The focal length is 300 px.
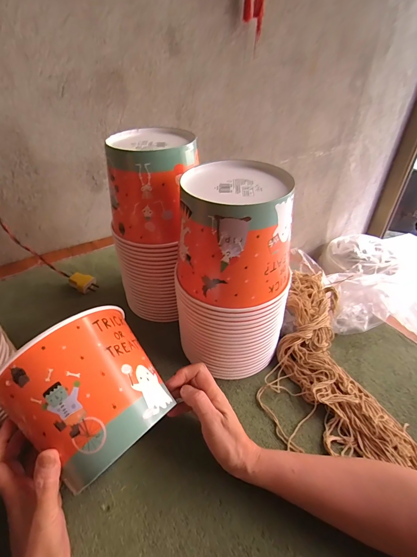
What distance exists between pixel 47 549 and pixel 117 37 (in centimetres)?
78.2

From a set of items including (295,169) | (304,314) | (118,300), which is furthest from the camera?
(295,169)

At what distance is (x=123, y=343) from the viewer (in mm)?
332

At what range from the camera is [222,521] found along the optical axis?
32.6 cm

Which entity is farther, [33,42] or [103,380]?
[33,42]

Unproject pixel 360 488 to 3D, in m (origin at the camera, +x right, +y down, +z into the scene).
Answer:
(0.154, 0.212, 0.300)

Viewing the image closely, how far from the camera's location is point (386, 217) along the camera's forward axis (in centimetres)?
150.0

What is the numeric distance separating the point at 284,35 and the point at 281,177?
0.668m

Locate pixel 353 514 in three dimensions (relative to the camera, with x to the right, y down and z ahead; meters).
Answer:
(0.145, 0.235, 0.296)

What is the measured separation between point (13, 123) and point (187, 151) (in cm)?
39.5

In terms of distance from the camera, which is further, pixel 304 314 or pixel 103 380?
pixel 304 314

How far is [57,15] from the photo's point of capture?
1.722ft

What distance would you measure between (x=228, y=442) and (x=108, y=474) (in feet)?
0.513

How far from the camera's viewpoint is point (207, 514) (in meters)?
0.331

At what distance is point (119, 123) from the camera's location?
67.3cm

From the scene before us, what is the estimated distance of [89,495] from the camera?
342 mm

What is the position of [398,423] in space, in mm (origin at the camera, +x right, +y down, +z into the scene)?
(254, 193, 396)

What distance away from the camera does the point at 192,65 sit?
687 mm

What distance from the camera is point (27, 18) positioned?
0.509 meters

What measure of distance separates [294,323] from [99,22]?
0.658m

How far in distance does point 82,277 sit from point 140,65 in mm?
462

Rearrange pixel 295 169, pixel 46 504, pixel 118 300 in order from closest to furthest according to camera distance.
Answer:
pixel 46 504
pixel 118 300
pixel 295 169

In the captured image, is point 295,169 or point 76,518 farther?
point 295,169
